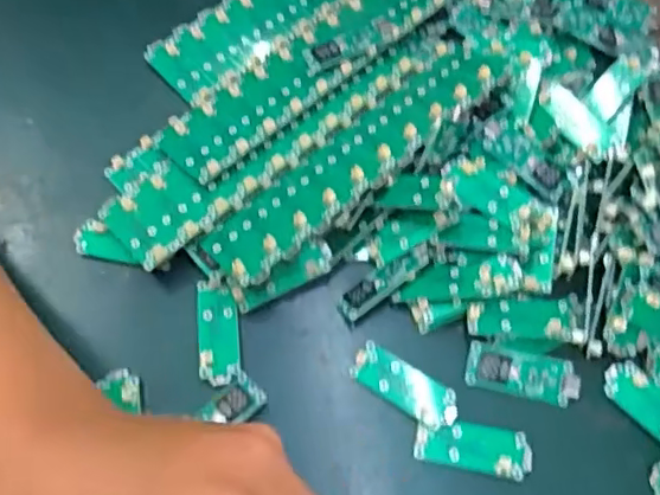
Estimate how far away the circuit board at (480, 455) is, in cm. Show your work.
Endpoints: (414, 439), (532, 460)
Physical size ≈ 5.3 cm
Size in pixels = √((532 - 414)² + (460 - 439)²) = 120 px
Focal length ≈ 690 px
Distance = focal length × physical size / size in pixels = 690 × 5.3 / 120 = 30.5 cm
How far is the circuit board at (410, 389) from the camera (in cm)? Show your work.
Endpoints: (354, 357), (456, 419)
Physical size ≈ 5.6 cm
Size in pixels = √((456 - 354)² + (419 - 357)²) = 119 px
Distance = focal length × physical size / size in pixels = 690 × 5.6 / 119 = 32.5 cm
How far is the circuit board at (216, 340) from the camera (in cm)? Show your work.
Endpoints: (216, 286), (218, 387)
Physical size ≈ 4.8 cm
Size in pixels = √((218 - 216)² + (387 - 286)²) = 101 px
Distance = focal length × physical size / size in pixels = 690 × 4.8 / 101 = 32.8 cm
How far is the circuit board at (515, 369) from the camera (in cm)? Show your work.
Endpoints: (466, 360), (581, 386)
Physical size ≈ 5.5 cm
Size in pixels = √((581 - 466)² + (386 - 360)²) = 118 px
Distance = focal length × physical size / size in pixels = 690 × 5.5 / 118 = 32.2 cm
